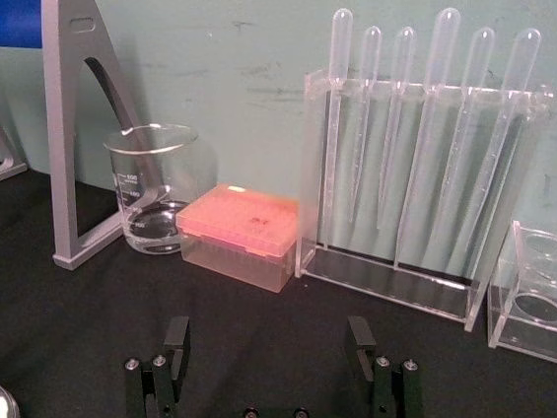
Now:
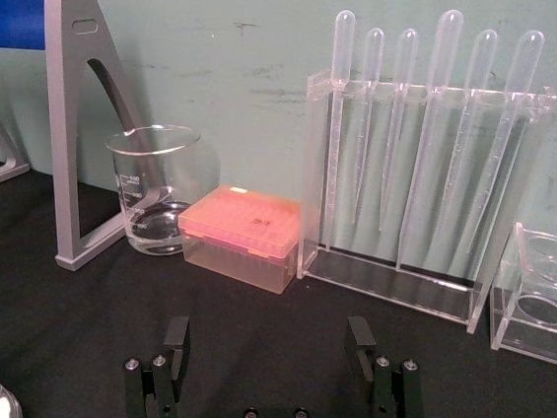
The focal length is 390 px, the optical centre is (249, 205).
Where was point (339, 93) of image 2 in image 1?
[337, 91]
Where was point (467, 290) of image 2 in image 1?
[465, 288]
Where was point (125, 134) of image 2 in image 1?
[123, 133]
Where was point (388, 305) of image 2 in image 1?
[387, 303]
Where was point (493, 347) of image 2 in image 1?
[490, 345]
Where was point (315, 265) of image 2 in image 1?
[313, 264]
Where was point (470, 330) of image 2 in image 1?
[468, 328]
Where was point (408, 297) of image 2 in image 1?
[406, 295]
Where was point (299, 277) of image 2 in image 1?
[297, 276]
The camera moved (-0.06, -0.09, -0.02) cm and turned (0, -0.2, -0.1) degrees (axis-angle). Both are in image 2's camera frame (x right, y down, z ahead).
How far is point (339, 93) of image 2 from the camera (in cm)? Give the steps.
In image 1: (337, 91)
Lens distortion: small
Corrected for the turn = (337, 91) rotated by (0, 0.2, 0.1) degrees = (339, 91)
Parallax in y = 91 − 93 = -2 px, too small to triangulate
Depth by eye ≈ 32.1 cm
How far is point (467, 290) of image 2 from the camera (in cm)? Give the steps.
In image 1: (465, 288)
Lens distortion: small
Corrected for the turn = (465, 288) rotated by (0, 0.2, 0.1) degrees = (467, 289)
Parallax in y = 289 − 290 = -1 px, too small to triangulate
Depth by eye ≈ 34.5 cm
